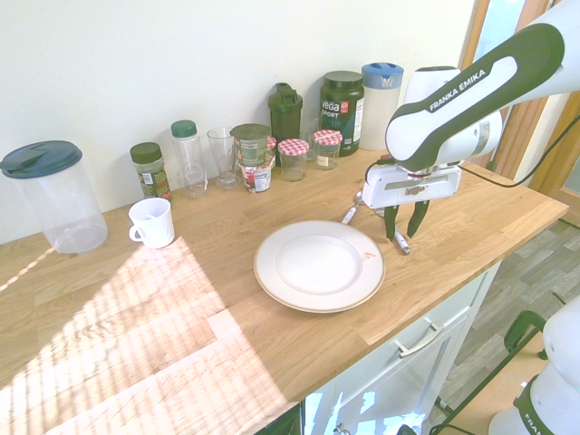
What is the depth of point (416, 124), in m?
0.485
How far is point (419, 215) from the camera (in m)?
0.739
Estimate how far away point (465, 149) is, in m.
0.515
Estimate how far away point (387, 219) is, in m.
0.733
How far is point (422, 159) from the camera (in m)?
0.497
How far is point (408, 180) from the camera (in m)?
0.678
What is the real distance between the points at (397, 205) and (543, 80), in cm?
37.1
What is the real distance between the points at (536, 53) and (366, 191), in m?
0.359
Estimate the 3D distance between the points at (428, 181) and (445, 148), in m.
0.209
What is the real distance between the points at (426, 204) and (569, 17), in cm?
42.2
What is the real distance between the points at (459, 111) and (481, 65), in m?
0.055
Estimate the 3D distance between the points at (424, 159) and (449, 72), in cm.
16.7
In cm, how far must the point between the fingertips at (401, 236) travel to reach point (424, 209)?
7.8
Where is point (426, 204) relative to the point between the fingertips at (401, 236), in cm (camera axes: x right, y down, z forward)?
3.8, -6.8, -4.6
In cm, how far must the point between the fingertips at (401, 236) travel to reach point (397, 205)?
9.5
